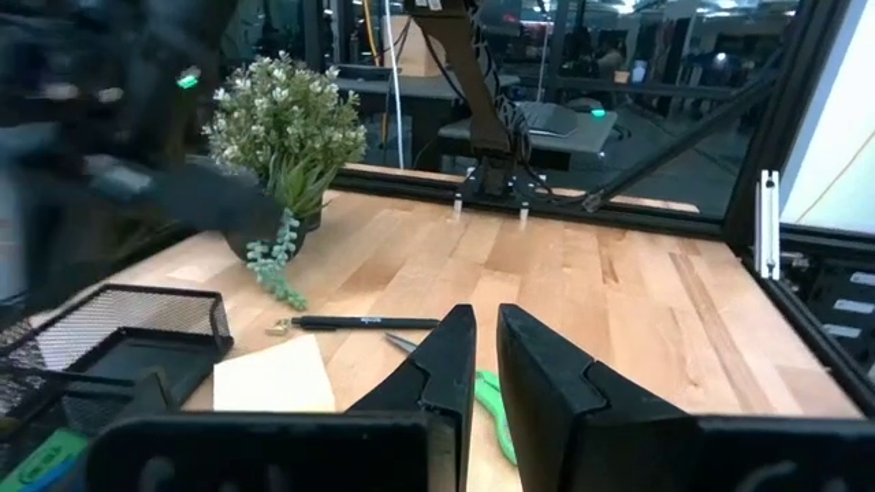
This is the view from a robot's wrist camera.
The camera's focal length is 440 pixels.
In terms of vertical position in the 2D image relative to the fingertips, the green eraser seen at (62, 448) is further down.
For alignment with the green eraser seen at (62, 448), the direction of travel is left.
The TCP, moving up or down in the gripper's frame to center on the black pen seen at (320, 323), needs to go 0.148 meters down.
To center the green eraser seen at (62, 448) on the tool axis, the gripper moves 0.238 meters left and 0.147 meters down.
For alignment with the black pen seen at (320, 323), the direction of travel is left.
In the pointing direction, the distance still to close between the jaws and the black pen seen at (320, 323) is 0.266 meters.
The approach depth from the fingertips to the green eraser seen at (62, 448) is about 0.109 meters.
